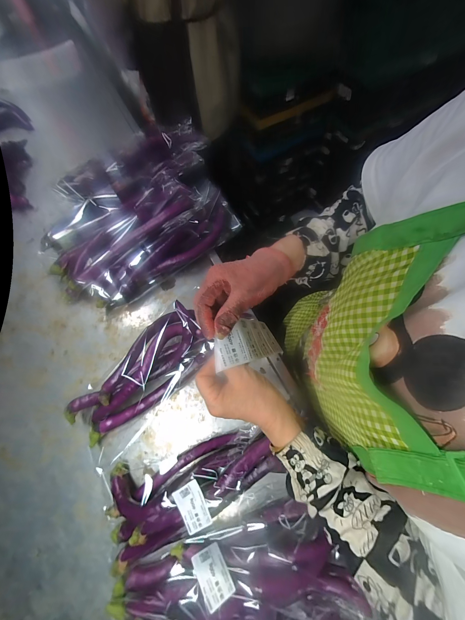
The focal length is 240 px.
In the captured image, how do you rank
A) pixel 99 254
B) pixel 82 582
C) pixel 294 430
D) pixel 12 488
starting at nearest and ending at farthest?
1. pixel 294 430
2. pixel 82 582
3. pixel 12 488
4. pixel 99 254

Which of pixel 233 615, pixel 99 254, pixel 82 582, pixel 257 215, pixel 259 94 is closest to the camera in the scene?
pixel 233 615

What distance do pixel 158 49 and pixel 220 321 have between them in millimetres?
790

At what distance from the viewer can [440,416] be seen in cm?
15.4

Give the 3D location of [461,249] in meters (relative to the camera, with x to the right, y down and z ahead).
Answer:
(0.152, -0.040, 0.158)

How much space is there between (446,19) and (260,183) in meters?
0.75

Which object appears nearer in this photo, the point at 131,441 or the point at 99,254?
the point at 131,441

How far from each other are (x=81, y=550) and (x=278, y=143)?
1.35 m

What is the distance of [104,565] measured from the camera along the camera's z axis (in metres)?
0.37

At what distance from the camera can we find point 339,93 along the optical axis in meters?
0.91

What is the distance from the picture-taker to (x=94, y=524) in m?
0.39

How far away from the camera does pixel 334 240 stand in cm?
30.3

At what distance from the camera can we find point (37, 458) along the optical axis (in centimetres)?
42.8

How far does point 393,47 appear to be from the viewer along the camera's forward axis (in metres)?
0.78

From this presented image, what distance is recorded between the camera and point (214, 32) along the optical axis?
0.61 metres

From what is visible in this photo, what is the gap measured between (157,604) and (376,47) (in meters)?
1.45

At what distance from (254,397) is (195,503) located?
20.8 centimetres

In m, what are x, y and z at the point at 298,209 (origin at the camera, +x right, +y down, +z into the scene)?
(0.385, -0.589, 1.396)

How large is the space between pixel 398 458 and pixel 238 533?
298mm

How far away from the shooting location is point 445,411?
0.15 m

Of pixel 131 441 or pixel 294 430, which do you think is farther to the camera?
pixel 131 441

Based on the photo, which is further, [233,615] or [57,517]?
[57,517]

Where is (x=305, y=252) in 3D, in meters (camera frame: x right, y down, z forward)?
(0.095, -0.074, 0.308)
